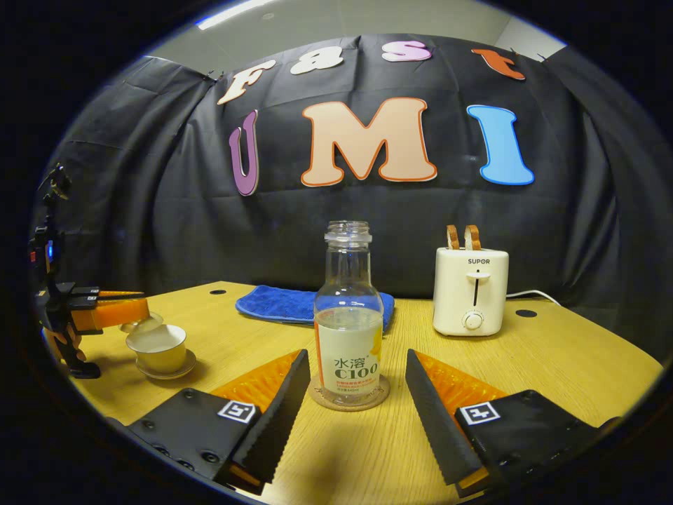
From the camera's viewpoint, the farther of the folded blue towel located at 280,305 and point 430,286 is point 430,286.
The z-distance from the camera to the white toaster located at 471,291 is 11.4 inches.
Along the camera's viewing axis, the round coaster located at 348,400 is 6.5 inches out.
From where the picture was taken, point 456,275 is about 11.9 inches away.
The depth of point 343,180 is 23.1 inches.
